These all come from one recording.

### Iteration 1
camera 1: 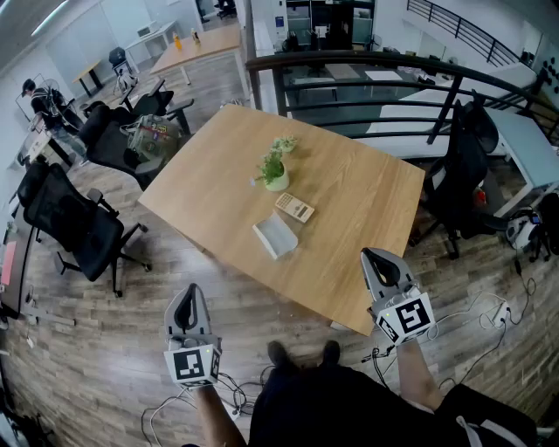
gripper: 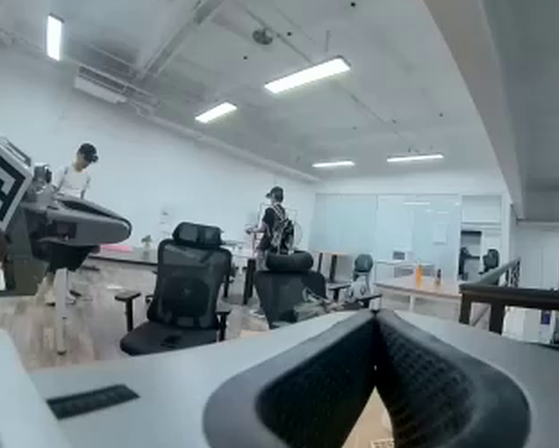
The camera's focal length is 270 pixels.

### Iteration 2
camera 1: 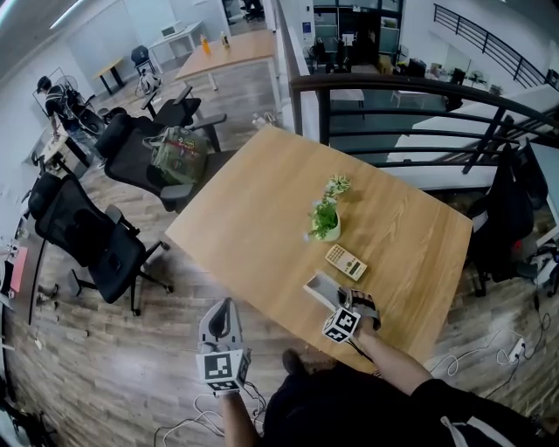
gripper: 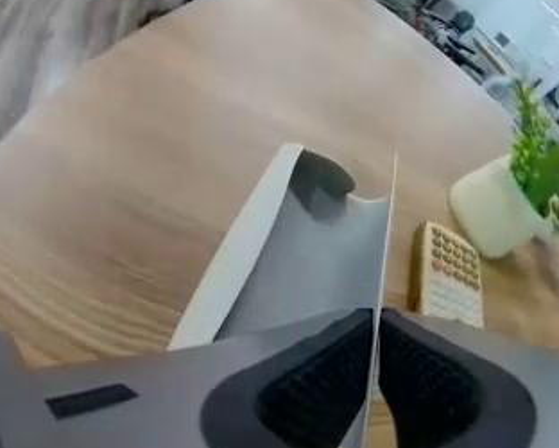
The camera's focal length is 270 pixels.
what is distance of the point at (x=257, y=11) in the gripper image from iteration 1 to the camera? 274 centimetres
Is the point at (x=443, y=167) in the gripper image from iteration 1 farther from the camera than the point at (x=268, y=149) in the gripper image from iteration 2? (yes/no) yes
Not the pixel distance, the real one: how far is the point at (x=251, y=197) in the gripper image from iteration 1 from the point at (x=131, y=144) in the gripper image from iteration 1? 276 centimetres
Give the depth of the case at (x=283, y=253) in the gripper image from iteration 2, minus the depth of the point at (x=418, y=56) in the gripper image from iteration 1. -254 centimetres
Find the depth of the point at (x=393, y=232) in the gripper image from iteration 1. 534 centimetres
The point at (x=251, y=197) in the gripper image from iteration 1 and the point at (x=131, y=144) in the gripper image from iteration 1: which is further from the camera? the point at (x=251, y=197) in the gripper image from iteration 1
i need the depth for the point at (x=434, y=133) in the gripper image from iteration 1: 459 centimetres
